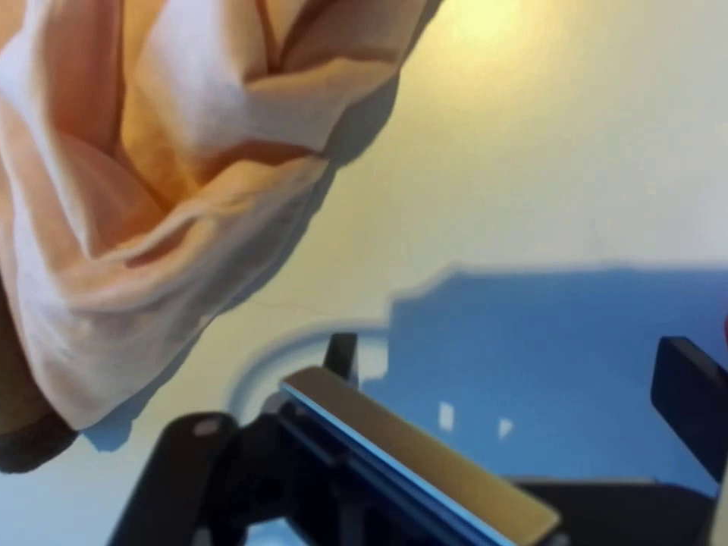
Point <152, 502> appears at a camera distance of 9 cm.
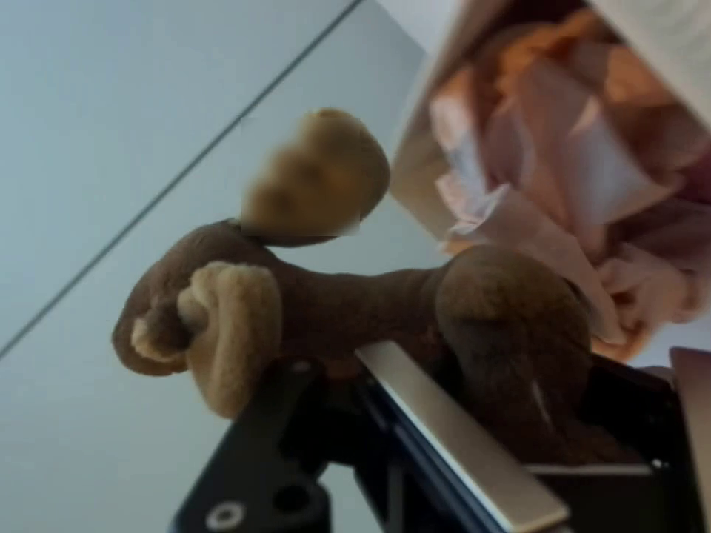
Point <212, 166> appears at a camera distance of 69 cm.
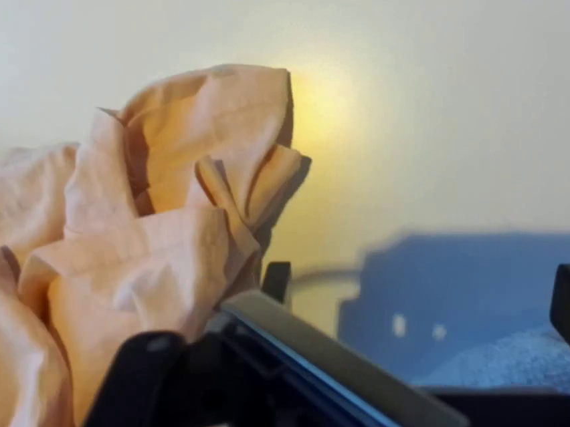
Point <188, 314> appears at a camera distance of 25 cm.
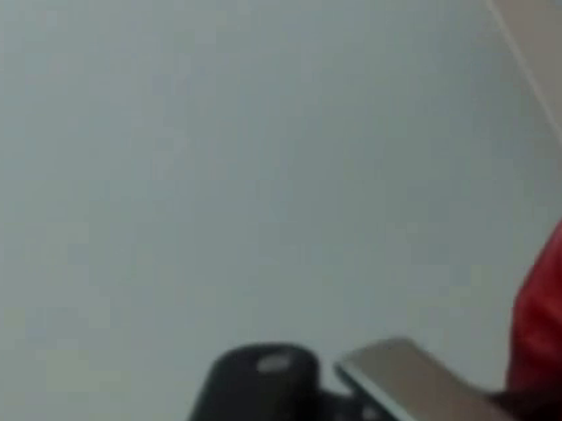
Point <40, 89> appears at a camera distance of 64 cm.
